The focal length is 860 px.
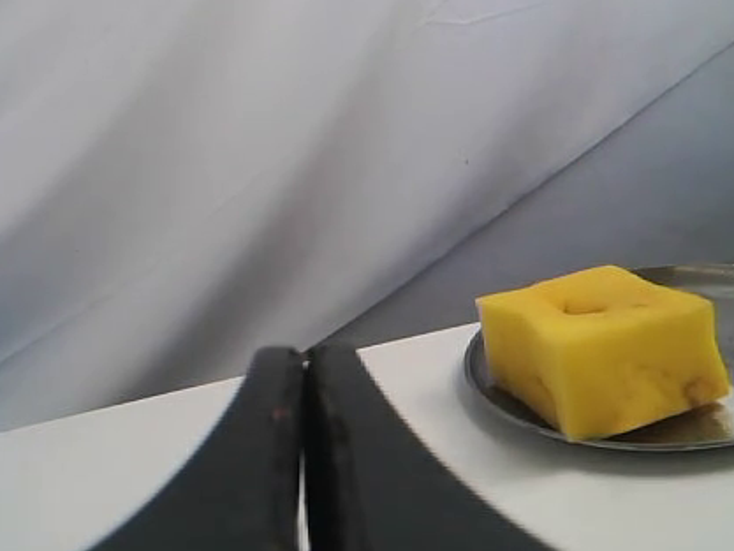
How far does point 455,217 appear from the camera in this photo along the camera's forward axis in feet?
2.411

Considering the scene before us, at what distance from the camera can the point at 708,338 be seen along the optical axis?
35.6 cm

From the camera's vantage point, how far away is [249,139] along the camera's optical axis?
2.209 ft

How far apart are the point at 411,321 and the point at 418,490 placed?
0.691 meters

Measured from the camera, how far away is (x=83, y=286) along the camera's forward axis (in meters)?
0.701

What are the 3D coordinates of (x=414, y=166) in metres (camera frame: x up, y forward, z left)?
(0.089, 0.708, -0.039)

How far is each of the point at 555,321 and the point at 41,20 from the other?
45.3cm

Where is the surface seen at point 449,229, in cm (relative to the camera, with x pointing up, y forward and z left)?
(3.9, 74.0, -7.0)

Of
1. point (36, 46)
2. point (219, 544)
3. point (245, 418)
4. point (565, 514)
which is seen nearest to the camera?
point (219, 544)

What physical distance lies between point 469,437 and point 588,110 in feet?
1.302

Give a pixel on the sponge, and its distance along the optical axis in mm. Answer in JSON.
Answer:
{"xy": [599, 345], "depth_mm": 346}

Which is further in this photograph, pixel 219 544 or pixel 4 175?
pixel 4 175

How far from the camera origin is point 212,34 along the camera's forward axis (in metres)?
0.638

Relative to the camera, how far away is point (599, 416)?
1.165 feet

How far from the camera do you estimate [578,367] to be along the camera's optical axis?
34.8 centimetres

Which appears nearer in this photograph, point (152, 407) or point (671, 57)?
point (152, 407)

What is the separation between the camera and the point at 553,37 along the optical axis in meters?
0.678

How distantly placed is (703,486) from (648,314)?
66mm
